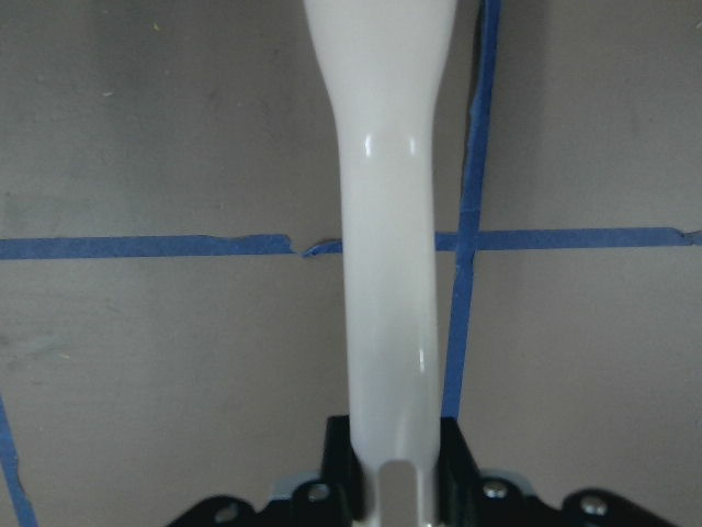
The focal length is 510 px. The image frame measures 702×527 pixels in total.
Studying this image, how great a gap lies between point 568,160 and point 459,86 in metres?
0.062

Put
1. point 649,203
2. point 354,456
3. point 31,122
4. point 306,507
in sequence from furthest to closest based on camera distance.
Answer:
point 649,203
point 31,122
point 354,456
point 306,507

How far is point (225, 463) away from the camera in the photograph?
11.12 inches

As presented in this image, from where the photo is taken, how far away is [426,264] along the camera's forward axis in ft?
0.401

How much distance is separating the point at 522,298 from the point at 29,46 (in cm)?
24.2

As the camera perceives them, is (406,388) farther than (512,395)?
No

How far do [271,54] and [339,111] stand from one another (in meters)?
0.103

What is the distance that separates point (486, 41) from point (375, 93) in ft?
0.390

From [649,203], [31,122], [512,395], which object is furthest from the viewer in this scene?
[512,395]

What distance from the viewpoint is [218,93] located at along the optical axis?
0.689 feet

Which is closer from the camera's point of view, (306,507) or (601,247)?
(306,507)

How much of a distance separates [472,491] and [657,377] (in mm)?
218

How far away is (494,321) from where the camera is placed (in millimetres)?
259

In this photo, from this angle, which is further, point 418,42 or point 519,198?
point 519,198

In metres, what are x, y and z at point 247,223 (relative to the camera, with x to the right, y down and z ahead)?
(-0.048, -0.019, 0.231)

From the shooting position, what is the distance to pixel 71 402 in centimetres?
26.1

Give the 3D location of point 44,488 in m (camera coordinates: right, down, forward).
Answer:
(-0.171, 0.124, 0.281)

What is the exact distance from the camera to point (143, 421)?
26.8cm

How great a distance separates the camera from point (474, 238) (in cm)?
24.1

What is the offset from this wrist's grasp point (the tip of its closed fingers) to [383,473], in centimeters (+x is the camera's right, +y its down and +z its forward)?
(-0.5, -0.7, -3.6)

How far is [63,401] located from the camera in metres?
0.261

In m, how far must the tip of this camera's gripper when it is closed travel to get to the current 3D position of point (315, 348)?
0.104

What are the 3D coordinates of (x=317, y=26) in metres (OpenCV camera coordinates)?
(-0.008, -0.054, 0.115)

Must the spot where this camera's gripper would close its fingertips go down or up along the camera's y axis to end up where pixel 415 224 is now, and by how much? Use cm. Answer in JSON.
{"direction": "up", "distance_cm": 6.7}

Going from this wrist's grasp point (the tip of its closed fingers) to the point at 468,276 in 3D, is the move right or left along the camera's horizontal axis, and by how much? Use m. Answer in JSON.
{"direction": "right", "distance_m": 0.045}

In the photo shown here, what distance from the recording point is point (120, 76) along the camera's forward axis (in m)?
0.205

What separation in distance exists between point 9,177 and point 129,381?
0.111 m
